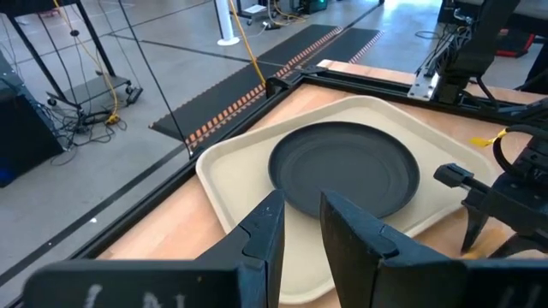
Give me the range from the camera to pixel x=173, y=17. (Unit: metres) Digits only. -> 5.139
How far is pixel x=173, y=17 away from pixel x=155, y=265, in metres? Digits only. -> 6.046
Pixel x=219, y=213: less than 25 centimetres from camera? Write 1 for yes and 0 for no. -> 0
